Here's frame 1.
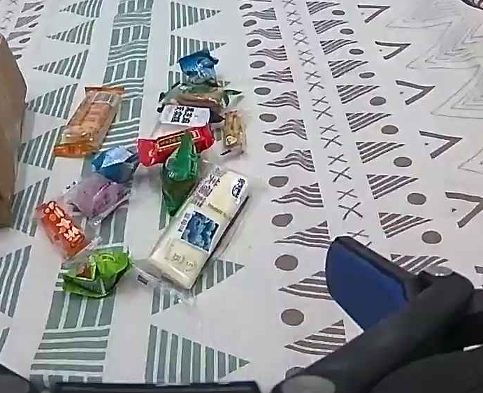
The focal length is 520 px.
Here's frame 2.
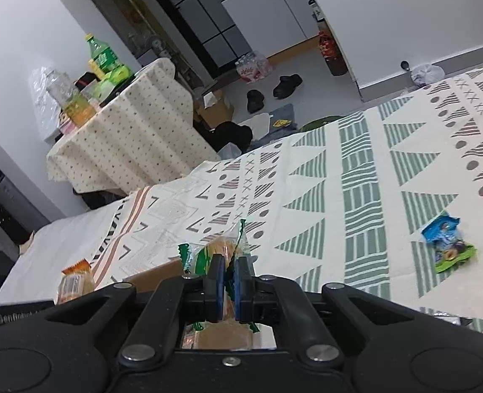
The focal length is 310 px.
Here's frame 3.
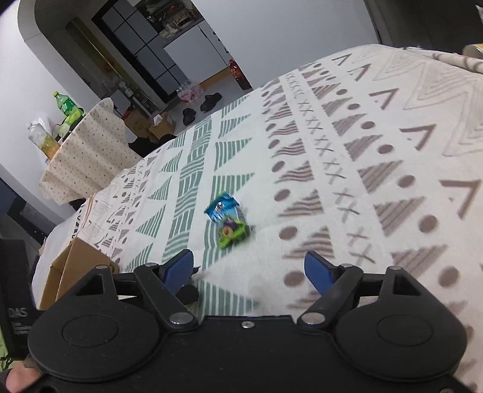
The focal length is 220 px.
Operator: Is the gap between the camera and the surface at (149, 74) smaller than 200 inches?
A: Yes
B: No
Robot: A
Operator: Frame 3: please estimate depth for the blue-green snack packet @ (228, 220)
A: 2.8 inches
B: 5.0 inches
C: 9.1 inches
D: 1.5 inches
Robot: C
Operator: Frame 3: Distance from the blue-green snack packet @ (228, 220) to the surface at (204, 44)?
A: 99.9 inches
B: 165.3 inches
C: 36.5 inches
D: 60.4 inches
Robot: A
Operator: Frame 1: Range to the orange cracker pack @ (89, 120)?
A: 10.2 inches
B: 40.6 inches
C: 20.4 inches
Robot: C
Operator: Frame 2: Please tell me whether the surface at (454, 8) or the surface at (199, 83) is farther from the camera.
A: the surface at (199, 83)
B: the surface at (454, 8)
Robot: A
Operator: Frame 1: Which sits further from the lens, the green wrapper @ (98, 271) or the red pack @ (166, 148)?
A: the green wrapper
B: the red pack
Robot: B
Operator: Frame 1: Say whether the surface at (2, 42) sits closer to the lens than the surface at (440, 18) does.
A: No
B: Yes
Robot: B
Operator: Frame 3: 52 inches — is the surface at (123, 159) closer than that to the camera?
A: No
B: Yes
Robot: B
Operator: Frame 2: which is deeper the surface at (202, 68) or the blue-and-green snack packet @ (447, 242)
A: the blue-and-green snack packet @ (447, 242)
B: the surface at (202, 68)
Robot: B
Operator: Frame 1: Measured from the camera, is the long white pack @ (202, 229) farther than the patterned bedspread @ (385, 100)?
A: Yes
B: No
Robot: B
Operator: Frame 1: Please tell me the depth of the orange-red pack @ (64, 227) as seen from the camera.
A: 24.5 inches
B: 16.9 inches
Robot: B
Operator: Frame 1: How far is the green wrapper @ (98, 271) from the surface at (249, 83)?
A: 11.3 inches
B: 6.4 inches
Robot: A
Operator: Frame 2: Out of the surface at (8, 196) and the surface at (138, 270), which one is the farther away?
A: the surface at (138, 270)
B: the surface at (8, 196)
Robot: B
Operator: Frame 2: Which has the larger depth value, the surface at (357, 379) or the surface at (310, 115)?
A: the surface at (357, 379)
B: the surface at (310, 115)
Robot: B
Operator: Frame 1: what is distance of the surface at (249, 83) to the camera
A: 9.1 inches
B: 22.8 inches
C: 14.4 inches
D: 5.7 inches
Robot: B
